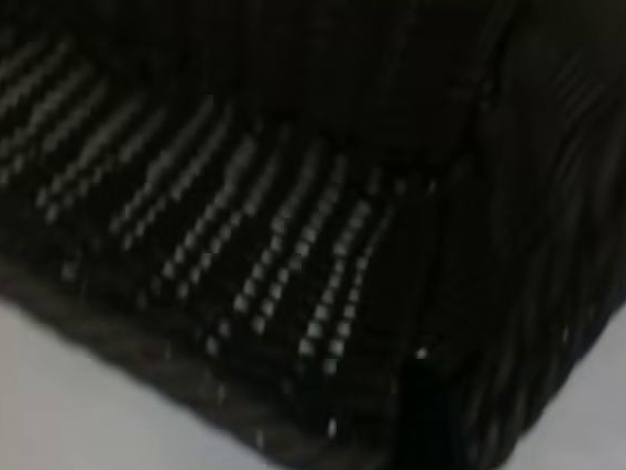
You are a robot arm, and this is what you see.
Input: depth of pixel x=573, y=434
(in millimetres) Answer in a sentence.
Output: Pixel x=573, y=434 lies at roughly 236 millimetres from the camera.
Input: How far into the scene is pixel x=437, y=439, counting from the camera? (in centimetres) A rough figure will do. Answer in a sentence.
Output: The z-distance from the camera to pixel x=437, y=439 is 10 centimetres.
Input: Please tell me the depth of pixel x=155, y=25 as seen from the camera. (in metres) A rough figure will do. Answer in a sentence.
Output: Pixel x=155, y=25 lies at roughly 0.24 metres from the camera.
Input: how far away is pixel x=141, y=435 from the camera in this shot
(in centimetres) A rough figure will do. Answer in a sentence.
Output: Relative to the camera, pixel x=141, y=435 sits at a depth of 33 centimetres.
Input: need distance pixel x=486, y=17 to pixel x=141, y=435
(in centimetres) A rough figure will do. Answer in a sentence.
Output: The estimated distance from pixel x=141, y=435 to pixel x=486, y=17 is 25 centimetres.
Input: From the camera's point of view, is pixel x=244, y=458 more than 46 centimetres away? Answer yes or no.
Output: No.
